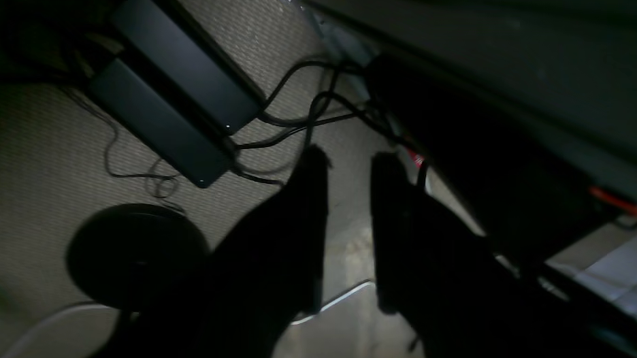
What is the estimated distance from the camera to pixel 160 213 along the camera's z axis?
0.591 meters

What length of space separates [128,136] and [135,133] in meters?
0.034

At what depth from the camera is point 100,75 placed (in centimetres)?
46.6

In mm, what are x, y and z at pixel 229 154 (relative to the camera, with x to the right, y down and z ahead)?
(-123, -33, 538)

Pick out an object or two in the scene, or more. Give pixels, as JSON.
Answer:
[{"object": "round dark disc", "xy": [135, 252]}]

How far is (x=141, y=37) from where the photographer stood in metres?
0.456

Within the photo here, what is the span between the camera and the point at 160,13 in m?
0.448

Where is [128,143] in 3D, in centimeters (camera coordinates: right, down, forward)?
(-25.7, -4.6, 53.5)

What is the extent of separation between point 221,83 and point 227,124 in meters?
0.055

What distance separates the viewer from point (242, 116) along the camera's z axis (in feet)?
1.696

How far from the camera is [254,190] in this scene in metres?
0.599

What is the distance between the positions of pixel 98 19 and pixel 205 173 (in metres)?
0.214

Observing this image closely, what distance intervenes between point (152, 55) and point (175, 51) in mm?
27

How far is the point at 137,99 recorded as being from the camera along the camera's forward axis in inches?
19.03

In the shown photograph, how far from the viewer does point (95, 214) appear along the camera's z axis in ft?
1.895
